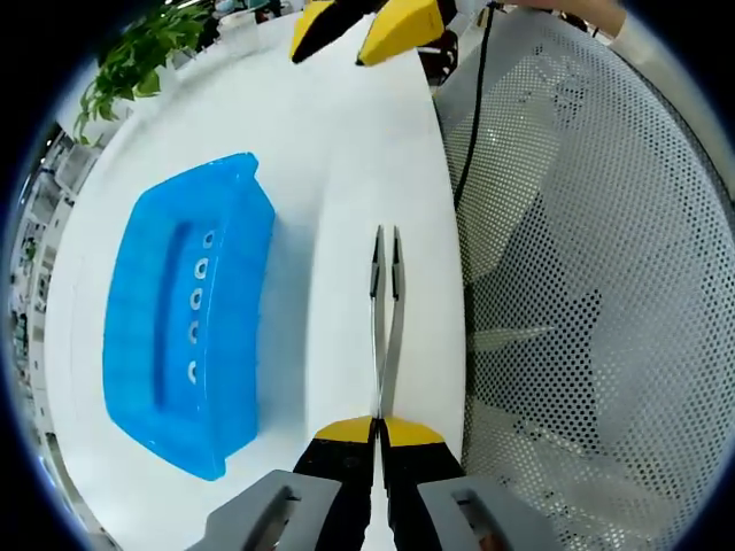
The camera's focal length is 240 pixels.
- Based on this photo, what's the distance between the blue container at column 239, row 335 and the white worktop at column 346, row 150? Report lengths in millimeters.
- roughly 154 millimeters
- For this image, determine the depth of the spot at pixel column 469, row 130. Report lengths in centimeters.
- roughly 17.4 centimeters
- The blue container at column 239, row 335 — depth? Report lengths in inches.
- roughly 4.3 inches
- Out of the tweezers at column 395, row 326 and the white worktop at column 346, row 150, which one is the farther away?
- the white worktop
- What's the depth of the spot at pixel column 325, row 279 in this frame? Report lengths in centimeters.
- roughly 14.0 centimeters
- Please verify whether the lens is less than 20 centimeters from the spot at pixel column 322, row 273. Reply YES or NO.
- YES
